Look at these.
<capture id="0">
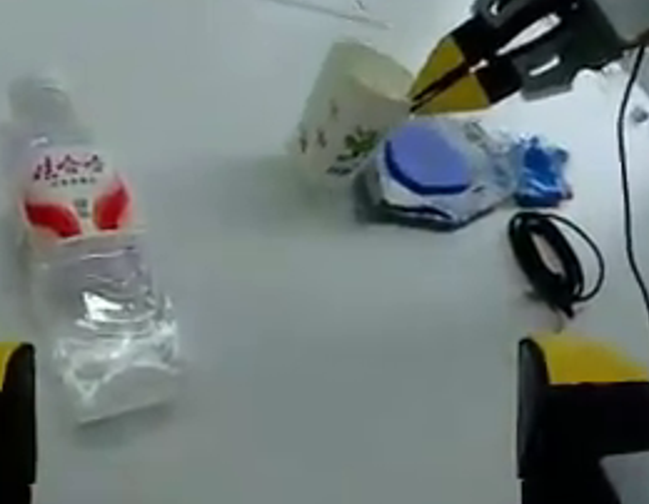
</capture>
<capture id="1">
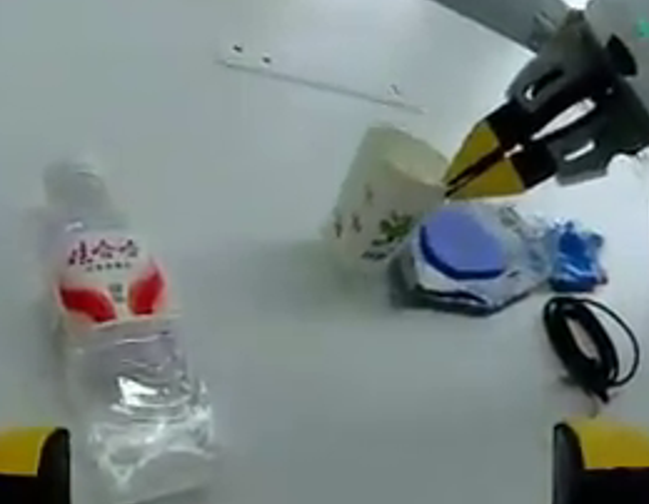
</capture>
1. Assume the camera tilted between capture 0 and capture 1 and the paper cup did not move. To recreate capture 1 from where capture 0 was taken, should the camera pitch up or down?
Up.
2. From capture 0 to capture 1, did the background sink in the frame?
Yes.
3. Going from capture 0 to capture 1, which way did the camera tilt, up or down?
Up.
